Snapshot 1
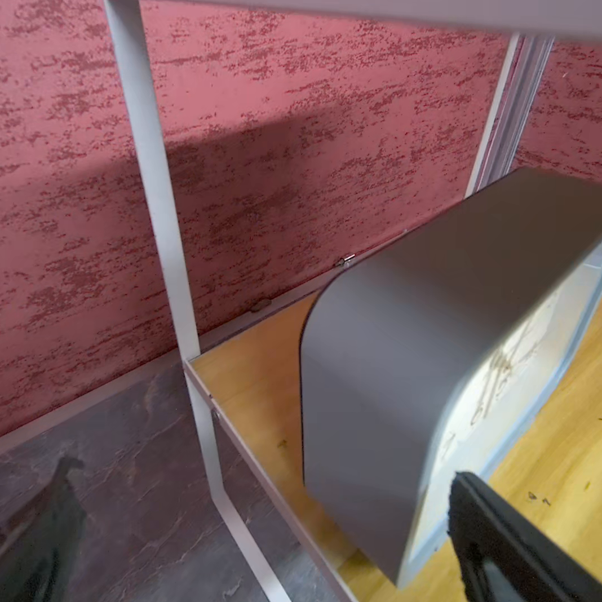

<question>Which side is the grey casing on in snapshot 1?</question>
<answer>Right.</answer>
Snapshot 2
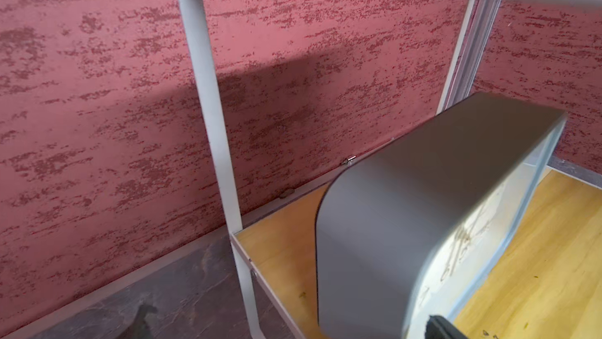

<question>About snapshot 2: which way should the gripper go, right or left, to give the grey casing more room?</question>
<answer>Left.</answer>
